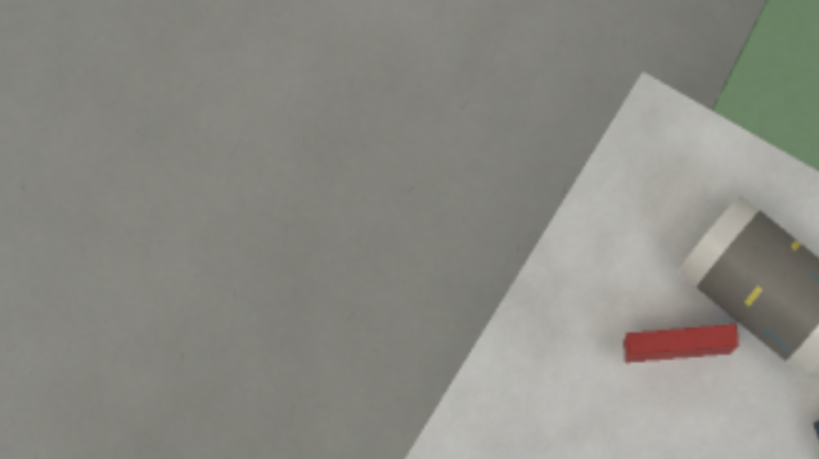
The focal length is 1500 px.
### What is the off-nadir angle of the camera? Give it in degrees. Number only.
13

